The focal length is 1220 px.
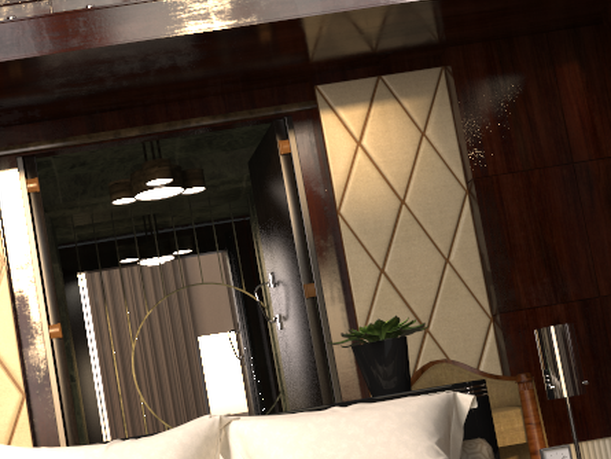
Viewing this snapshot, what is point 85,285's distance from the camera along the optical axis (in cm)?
721

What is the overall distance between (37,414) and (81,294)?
1.95 metres

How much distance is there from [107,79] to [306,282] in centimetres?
130

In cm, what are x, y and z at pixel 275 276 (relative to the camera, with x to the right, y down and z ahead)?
(-15, 24, 617)

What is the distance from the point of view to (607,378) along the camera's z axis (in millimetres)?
5426

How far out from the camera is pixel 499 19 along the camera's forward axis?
5389 mm

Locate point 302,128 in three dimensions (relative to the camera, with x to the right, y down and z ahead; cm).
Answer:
(-2, -46, 570)

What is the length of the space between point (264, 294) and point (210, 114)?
6.31 ft

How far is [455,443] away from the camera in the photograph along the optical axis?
2539 millimetres

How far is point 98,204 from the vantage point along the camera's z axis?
23.3ft

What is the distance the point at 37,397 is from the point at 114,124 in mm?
1298

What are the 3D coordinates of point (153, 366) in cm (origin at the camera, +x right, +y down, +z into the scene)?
(-91, 81, 717)

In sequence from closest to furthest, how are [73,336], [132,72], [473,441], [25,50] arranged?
[473,441] < [25,50] < [132,72] < [73,336]

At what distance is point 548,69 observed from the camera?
566cm

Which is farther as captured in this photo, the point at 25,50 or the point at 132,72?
the point at 132,72

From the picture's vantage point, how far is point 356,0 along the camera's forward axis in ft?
16.1

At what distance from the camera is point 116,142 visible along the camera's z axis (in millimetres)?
5590

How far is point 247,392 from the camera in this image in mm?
7212

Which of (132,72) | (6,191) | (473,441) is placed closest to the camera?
(473,441)

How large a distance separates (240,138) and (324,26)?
195 cm

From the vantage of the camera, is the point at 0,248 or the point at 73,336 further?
the point at 73,336

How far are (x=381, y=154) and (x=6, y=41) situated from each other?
70.0 inches

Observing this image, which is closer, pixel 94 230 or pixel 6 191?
pixel 6 191
